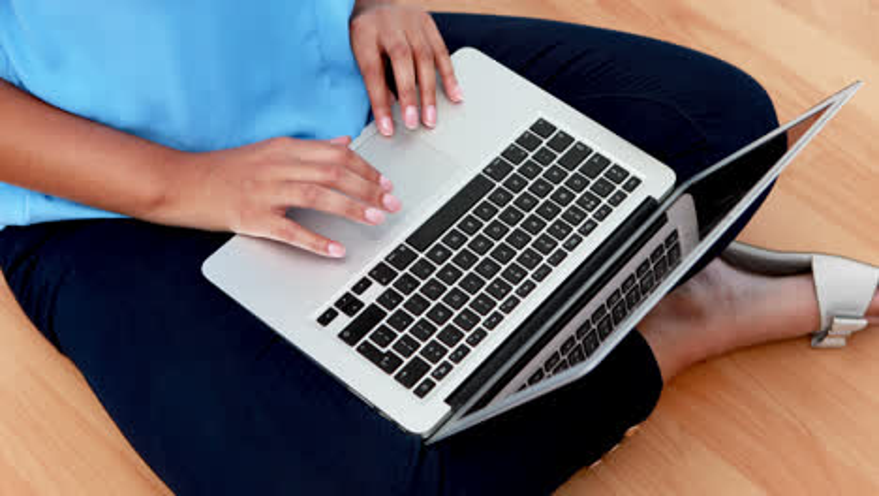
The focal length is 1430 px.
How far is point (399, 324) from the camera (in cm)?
118.4
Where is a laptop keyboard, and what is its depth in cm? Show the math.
Location: (479, 258)
Edges: (363, 356), (596, 153)
Apparent size = √((596 - 363)² + (356 - 153)²) = 309 px
True size ≈ 26.3 cm
Depth = focal length · true size / apparent size = 1430 · 26.3 / 309 = 121.7 cm
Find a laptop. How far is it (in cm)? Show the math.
Location: (496, 252)
Edges: (277, 331), (851, 94)
Apparent size = √((851 - 277)² + (331 - 94)²) = 621 px
True size ≈ 52.7 cm
Depth = focal length · true size / apparent size = 1430 · 52.7 / 621 = 121.4 cm
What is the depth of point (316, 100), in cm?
129.7
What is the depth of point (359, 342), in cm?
117.5
